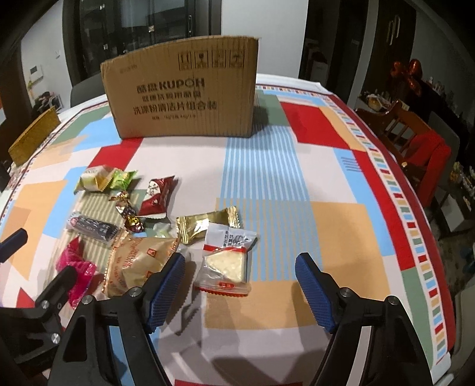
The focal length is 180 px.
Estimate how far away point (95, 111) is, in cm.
40.4
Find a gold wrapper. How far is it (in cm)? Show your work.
Location: (192, 227)
Opposite edges: (177, 232), (238, 219)
Size in pixels = √((238 − 177)² + (232 − 219)²) = 62 px
Physical size ≈ 5.9 cm
Distance = focal length × physical size / size in pixels = 180 × 5.9 / 62 = 17.1 cm
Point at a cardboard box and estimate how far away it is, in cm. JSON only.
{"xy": [193, 86], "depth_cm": 19.4}
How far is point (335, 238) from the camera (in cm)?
16.7
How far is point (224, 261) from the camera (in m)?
0.142
